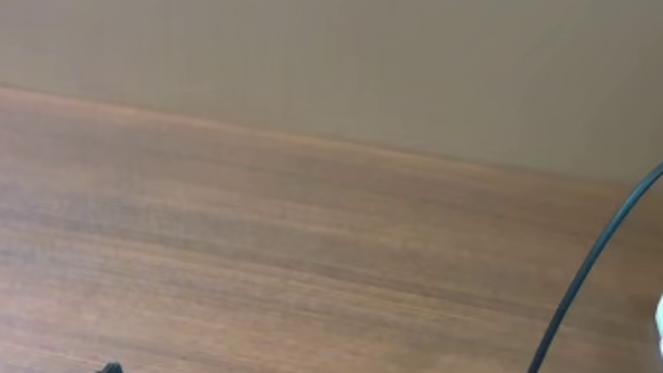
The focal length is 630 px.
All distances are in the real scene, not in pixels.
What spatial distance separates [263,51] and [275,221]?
20.5cm

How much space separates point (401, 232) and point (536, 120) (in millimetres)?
196

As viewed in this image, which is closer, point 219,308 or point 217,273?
point 219,308

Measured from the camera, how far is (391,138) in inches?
24.81

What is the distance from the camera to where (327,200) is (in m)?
0.53

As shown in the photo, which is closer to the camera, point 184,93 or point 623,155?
point 623,155

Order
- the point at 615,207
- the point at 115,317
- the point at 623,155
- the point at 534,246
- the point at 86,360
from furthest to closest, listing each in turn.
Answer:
the point at 623,155, the point at 615,207, the point at 534,246, the point at 115,317, the point at 86,360

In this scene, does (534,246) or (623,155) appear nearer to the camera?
(534,246)

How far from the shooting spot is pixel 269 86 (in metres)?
0.64

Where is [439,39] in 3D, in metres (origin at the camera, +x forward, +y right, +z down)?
(0.572, 0.102, -0.137)

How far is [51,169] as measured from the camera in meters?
0.56

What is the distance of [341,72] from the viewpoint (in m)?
0.61

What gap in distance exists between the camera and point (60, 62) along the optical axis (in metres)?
0.69

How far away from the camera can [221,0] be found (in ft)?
2.02

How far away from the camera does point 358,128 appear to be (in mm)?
635

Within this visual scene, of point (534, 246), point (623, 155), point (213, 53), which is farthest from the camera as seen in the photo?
point (213, 53)

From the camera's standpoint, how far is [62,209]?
1.644ft

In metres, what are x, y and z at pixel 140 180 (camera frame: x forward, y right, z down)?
(0.547, -0.153, -0.005)

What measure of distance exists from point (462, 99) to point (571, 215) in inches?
6.01

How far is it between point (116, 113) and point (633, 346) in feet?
1.74

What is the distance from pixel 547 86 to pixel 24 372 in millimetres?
457

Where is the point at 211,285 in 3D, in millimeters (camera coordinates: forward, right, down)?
(424, -75, 63)

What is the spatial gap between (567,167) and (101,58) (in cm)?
48.2
